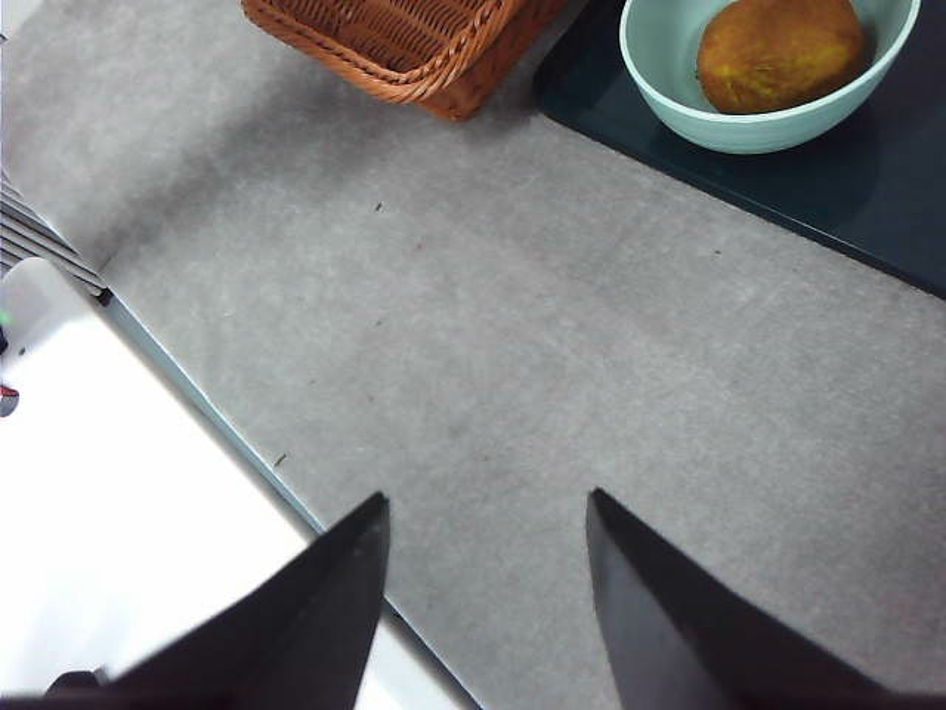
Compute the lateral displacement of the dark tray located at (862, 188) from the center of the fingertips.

Right by 17.0 cm.

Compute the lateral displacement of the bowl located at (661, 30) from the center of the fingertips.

Right by 8.6 cm.

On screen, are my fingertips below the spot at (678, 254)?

Yes.

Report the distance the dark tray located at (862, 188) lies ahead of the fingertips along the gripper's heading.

20.4 cm.

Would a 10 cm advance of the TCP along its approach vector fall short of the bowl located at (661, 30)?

Yes.

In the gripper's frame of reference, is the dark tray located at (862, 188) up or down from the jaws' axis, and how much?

Up by 3.2 cm.

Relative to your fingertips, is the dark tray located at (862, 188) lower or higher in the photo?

Higher.

